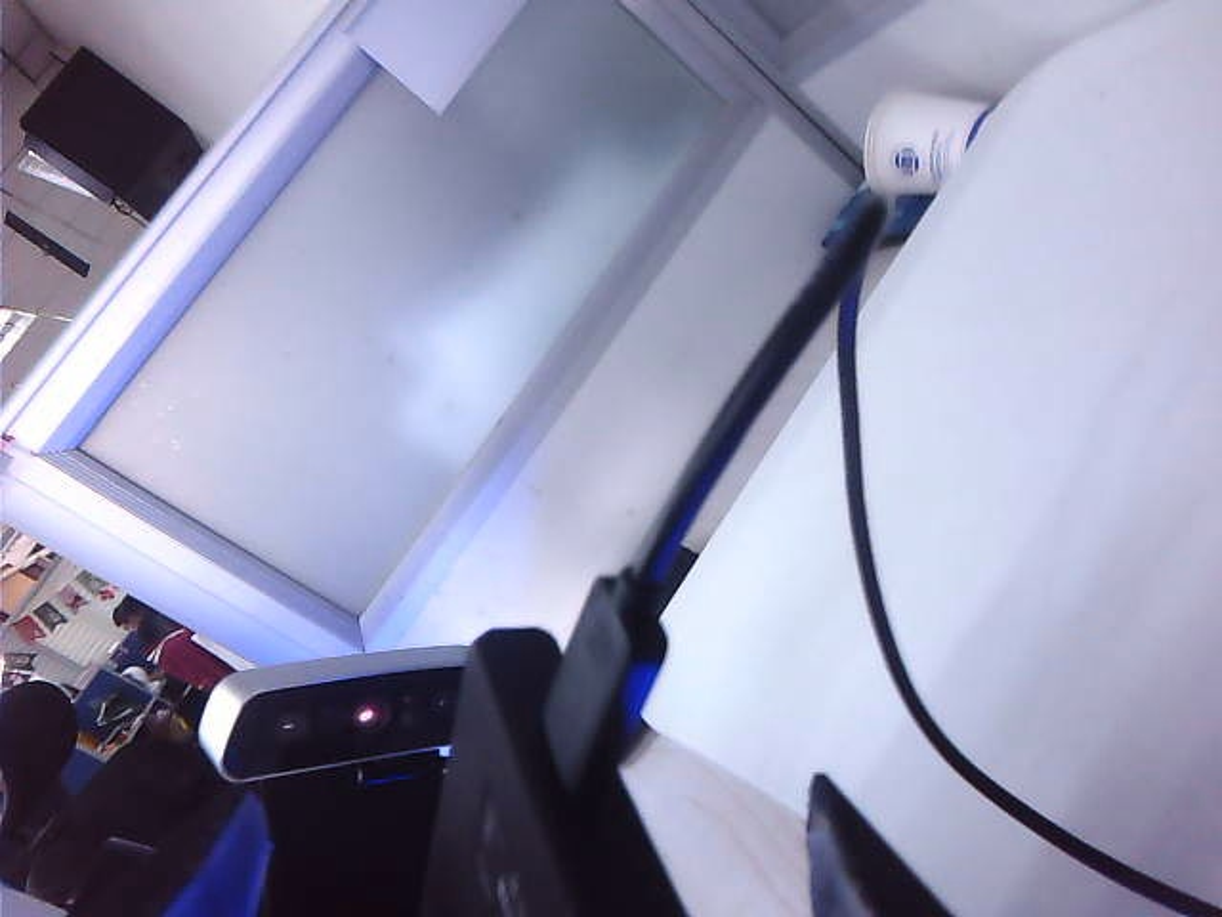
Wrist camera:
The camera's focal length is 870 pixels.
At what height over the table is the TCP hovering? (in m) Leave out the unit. 0.179
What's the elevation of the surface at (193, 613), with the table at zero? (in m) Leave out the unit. 0.211
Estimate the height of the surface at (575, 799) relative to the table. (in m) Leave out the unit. 0.170
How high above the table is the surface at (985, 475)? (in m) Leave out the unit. 0.000
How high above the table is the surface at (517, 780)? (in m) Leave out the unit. 0.175
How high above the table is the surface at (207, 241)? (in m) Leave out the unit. 0.352
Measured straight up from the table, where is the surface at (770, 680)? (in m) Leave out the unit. 0.000
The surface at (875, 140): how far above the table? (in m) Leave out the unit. 0.025
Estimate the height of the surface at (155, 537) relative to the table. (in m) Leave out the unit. 0.261
